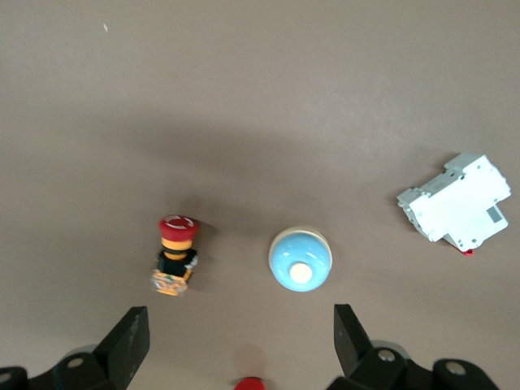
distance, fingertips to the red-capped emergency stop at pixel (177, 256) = 170 mm
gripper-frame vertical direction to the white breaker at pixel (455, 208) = up
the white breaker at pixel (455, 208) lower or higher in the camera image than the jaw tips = higher
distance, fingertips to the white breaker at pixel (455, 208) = 216 mm
